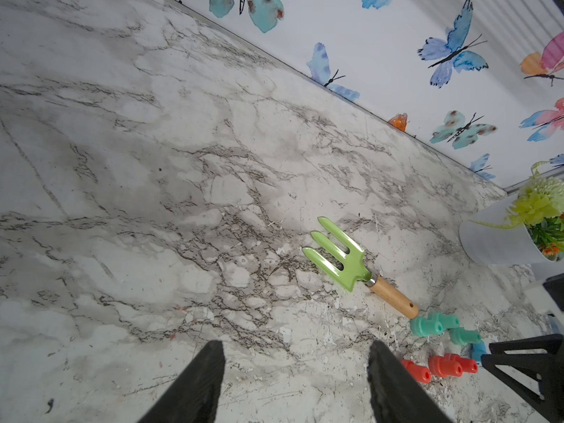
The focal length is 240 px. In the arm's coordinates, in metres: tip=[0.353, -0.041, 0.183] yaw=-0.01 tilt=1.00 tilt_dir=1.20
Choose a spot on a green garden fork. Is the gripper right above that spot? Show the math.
Green garden fork: pixel (340, 256)
Spot straight below the gripper: (208, 340)
Error right in the image ≈ 0.163 m
Error up in the image ≈ 0.098 m
Image right, in the arm's axes = (cos(yaw), sin(yaw)) = (cos(-0.01), sin(-0.01)) = (1.000, -0.010)
Image up, in the arm's axes = (-sin(yaw), cos(yaw)) = (0.010, 1.000)
Move = error right × image right + error up × image up = 0.163 × (1.000, -0.010) + 0.098 × (0.010, 1.000) = (0.164, 0.096) m
Goal = tip + move = (0.353, -0.041) + (0.164, 0.096) = (0.517, 0.055) m
Distance to move = √(0.164² + 0.096²) = 0.190 m
Lined up (within 0.02 m)? 0.190 ≥ 0.02, so no
